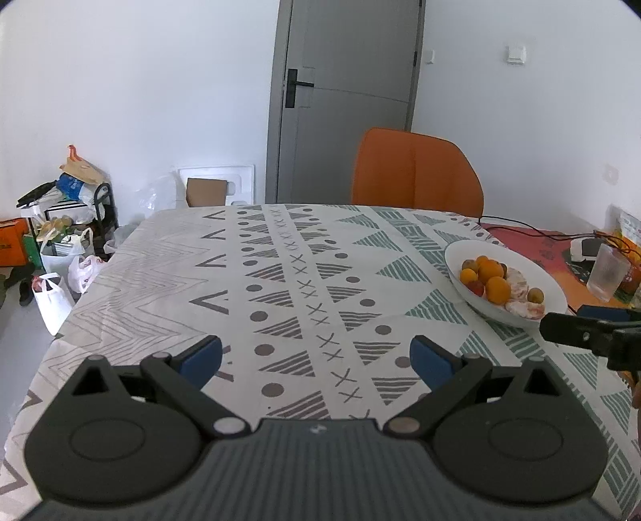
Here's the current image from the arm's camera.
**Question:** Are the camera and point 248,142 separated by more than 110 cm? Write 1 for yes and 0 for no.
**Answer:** 1

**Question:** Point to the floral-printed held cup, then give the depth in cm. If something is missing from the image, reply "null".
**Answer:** null

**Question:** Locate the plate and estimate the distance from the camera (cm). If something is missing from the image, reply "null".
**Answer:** 537,276, 38.2 cm

